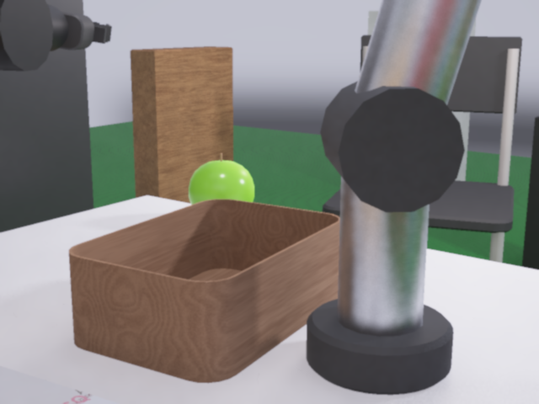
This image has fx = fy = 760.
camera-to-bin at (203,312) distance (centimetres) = 52.0
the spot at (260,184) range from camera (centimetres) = 417.0
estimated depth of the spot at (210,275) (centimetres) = 74.5
